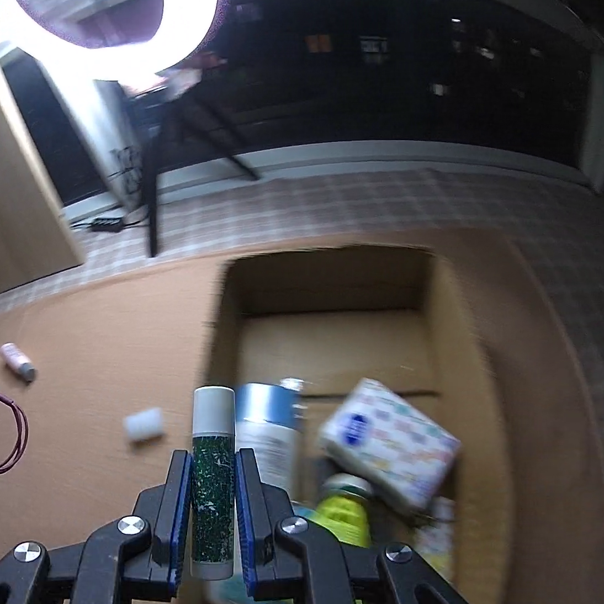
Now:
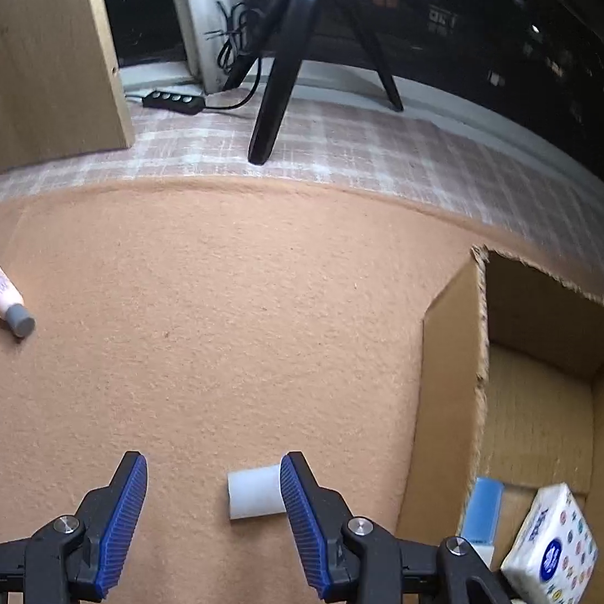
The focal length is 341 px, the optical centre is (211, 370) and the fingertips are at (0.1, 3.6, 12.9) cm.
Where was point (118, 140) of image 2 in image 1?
[74, 260]
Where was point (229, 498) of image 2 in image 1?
[128, 433]
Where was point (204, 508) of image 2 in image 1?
[123, 444]
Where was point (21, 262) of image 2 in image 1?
[27, 341]
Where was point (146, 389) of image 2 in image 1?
[96, 392]
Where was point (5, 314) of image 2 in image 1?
[19, 370]
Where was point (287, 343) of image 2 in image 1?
[163, 351]
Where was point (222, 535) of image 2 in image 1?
[131, 456]
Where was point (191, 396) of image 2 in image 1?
[118, 389]
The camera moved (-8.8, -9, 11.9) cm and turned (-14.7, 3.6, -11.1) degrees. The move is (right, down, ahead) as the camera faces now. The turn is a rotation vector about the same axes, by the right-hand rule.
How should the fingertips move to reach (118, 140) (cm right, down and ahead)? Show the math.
Match in image 1: (74, 260)
Lens distortion: large, but it has little effect on this depth
With the camera's turn undone = (74, 260) rotated by (14.7, -3.6, 11.1) degrees = (64, 115)
Parallax in x = 64 - 118 = -54 px
Pixels from centre = 64 - 211 = -147 px
Depth = (focal length · move right - pixels from centre · move ahead) / parallax = (341 · (-8.8) - (-147) · 11.9) / (-54) = (-3000.8 - (-1749.3)) / (-54) = -1251.5 / (-54) = 23.2 cm
Right of the camera ≈ -7.8 cm
Down from the camera ≈ -19.5 cm
From the fingertips = (right, down, depth) - fingertips = (-7.8, -19.5, 23.2) - (0.1, 3.6, 12.9) = (-7.9, -23.1, 10.3) cm
Would the fingertips close on that exact spot? no
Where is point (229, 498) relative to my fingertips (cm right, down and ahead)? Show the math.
Match in image 1: (128, 433)
Lens distortion: small
With the camera's turn undone = (128, 433) rotated by (14.7, -3.6, 11.1) degrees = (103, 326)
Parallax in y = 326 - 498 = -172 px
Pixels from centre = 326 - 370 = -44 px
Depth = (focal length · move down - pixels from centre · move ahead) / parallax = (341 · (-9) - (-44) · 11.9) / (-172) = (-3069 - (-523.6)) / (-172) = -2545.4 / (-172) = 14.8 cm
Right of the camera ≈ 0.8 cm
Down from the camera ≈ 5.8 cm
From the fingertips = (right, down, depth) - fingertips = (0.8, 5.8, 14.8) - (0.1, 3.6, 12.9) = (0.7, 2.2, 1.9) cm
Would the fingertips close on that exact spot? no
